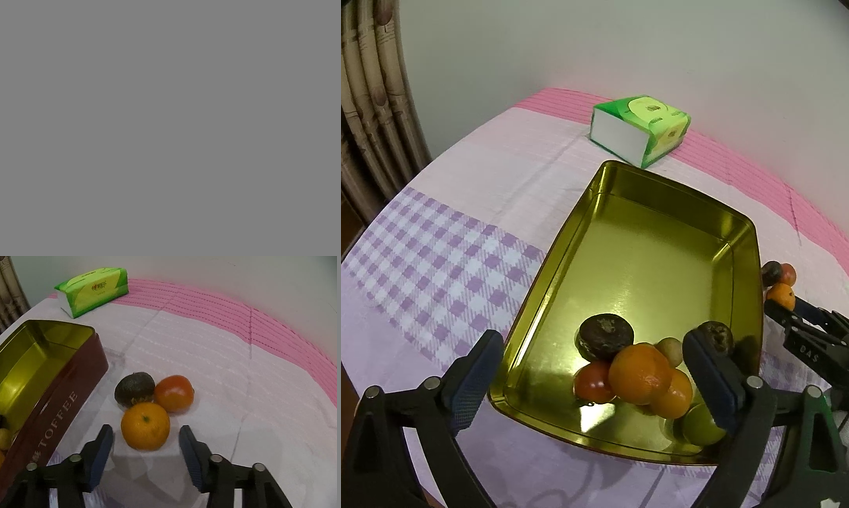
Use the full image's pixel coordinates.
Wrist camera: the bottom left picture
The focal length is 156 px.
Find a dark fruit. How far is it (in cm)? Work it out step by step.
Position in the image: (135, 388)
Edge pixels: (114, 395), (155, 384)
Size in pixels = √((155 - 114)² + (395 - 384)²) = 42 px
Real size ≈ 3.6 cm
Distance = focal length · real size / size in pixels = 156 · 3.6 / 42 = 13.4 cm
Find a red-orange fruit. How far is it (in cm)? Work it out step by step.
Position in the image: (174, 393)
Edge pixels: (160, 381), (190, 406)
Size in pixels = √((190 - 160)² + (406 - 381)²) = 39 px
Real size ≈ 3.2 cm
Distance = focal length · real size / size in pixels = 156 · 3.2 / 39 = 12.8 cm
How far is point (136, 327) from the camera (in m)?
0.213
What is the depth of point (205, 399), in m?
0.144
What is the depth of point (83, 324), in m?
0.234
